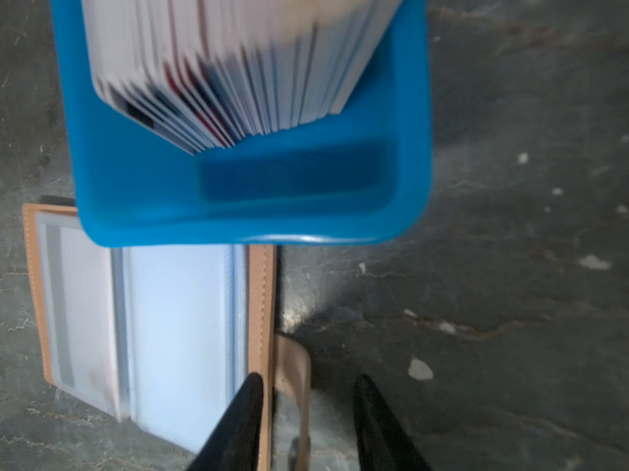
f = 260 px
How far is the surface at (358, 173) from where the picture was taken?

8.9 centimetres

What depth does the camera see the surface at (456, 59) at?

7.8 centimetres

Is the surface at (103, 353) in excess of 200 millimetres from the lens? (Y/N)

N

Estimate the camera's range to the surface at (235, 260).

10.3 centimetres

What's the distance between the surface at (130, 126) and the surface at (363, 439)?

11.9 centimetres

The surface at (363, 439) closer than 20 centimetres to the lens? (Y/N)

Y

